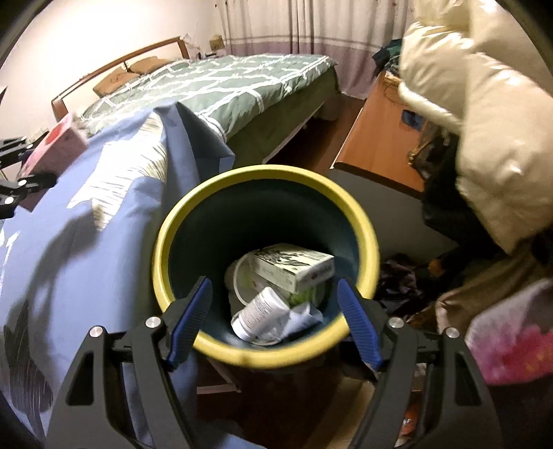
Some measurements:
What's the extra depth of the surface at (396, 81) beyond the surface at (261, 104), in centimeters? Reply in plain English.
by 22.0 centimetres
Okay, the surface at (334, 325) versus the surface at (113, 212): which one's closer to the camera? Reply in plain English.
Going with the surface at (334, 325).
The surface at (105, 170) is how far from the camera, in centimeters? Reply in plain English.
The depth is 23.8 centimetres.
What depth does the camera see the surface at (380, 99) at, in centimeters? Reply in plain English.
That's 77.3 centimetres.
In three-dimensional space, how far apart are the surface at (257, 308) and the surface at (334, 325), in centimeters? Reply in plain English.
~15.2 centimetres
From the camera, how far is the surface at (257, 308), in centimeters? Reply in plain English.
About 28.4 centimetres.
